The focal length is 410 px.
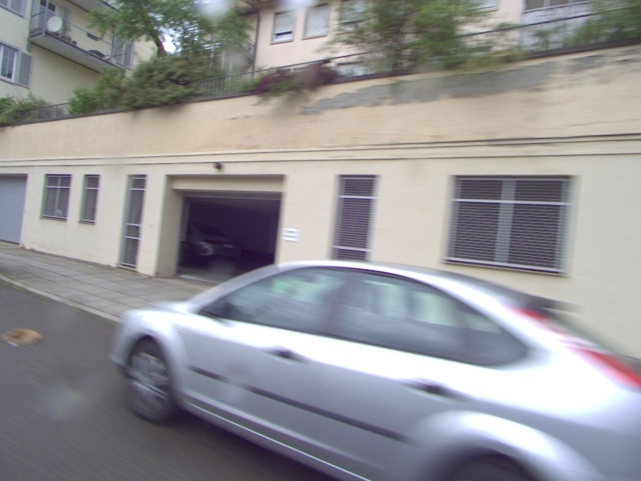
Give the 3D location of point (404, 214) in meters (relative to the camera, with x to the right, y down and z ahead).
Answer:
(1.45, -0.42, 7.15)

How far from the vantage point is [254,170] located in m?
8.98

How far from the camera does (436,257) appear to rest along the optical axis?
6817 mm

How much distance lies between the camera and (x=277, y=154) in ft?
28.5

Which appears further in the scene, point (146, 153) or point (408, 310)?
point (146, 153)

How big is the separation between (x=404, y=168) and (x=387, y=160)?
1.16 ft

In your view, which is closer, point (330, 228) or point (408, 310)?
point (408, 310)

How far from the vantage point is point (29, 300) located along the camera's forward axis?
289 inches

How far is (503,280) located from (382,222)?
2.19 metres

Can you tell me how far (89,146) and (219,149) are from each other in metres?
5.43

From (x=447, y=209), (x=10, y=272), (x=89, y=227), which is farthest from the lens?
(x=89, y=227)

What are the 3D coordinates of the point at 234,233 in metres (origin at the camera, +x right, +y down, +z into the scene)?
(-4.45, -0.33, 21.52)

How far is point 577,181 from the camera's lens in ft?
19.3

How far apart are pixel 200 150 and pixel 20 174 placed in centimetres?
917

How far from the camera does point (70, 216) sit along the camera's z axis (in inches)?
501

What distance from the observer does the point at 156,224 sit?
1058cm

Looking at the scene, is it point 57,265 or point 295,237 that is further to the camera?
point 57,265

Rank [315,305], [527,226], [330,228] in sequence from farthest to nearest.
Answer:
[527,226]
[330,228]
[315,305]

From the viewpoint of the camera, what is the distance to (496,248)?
1352 centimetres

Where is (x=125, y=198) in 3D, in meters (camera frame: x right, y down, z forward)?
(-5.35, -1.10, 11.37)

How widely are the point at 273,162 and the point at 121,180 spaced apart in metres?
5.35

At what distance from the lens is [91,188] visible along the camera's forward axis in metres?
12.7

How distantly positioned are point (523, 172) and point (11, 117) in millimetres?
17506
